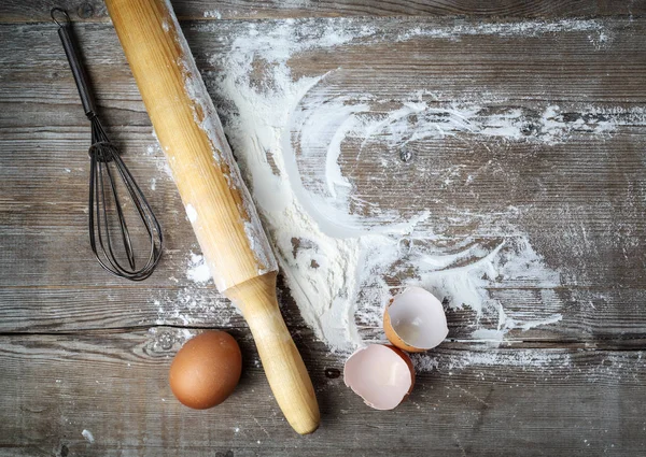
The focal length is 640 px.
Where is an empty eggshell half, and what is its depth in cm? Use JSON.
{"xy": [380, 375], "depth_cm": 43.9}
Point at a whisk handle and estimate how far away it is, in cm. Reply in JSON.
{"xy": [75, 63], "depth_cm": 44.9}
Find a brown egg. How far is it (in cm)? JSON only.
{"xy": [206, 370], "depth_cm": 41.6}
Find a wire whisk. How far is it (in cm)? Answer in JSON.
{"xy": [111, 186], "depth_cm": 45.9}
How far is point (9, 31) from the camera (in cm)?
46.9
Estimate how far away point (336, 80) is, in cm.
46.6
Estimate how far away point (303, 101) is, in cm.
46.6
